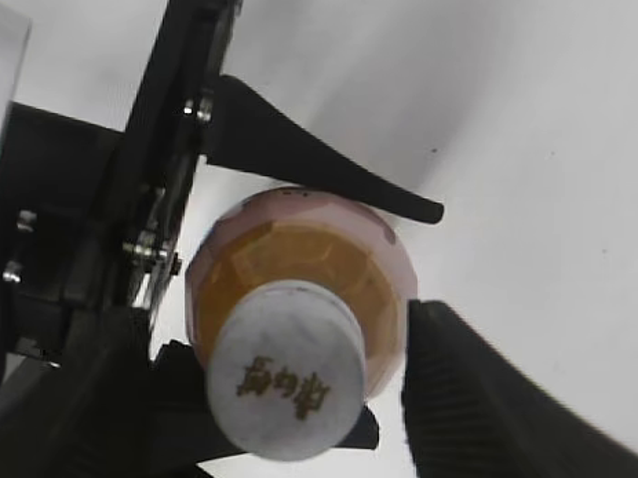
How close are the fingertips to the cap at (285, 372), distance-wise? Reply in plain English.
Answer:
Looks like 4mm.
